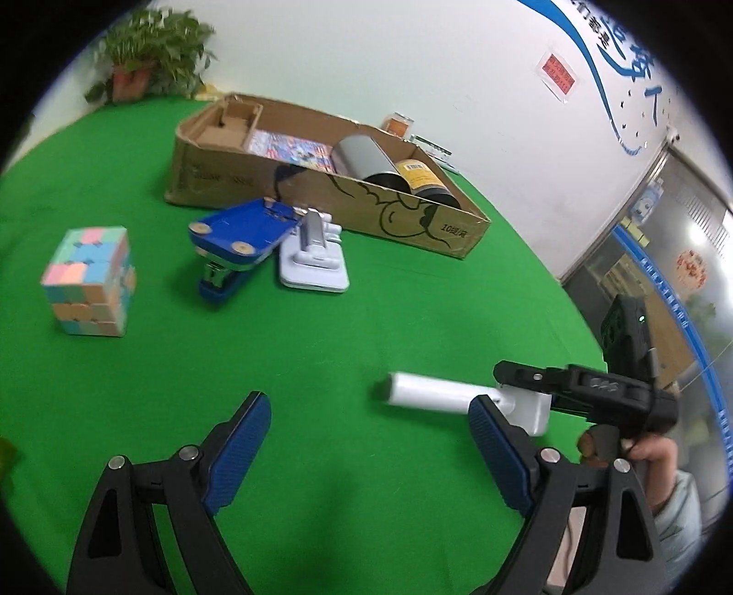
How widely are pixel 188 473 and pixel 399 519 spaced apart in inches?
6.22

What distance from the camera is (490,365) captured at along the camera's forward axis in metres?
0.306

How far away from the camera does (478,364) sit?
29.8 cm

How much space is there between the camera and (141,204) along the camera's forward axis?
232 millimetres

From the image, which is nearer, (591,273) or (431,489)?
(431,489)

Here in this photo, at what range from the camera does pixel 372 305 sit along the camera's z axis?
28.5 cm

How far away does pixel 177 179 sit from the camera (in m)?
0.226

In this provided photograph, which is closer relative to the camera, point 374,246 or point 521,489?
point 521,489

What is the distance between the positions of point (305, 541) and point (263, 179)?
31.5 centimetres

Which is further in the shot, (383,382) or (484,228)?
(484,228)

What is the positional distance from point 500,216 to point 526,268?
0.328 meters

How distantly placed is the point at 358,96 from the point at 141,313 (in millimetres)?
1036

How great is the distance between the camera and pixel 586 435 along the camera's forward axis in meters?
0.176

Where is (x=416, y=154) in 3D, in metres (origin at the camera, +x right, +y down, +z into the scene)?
(0.116, -0.381, 0.585)

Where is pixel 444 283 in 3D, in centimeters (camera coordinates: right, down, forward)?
(10.4, -4.4, 37.2)

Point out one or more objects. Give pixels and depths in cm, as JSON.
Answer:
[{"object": "cardboard box", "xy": [257, 183], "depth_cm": 25.7}, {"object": "white fan", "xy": [440, 398], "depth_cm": 20.5}, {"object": "green counter", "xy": [321, 348], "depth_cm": 22.7}]

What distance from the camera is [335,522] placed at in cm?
14.3

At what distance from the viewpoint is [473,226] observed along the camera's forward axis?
38.0 cm
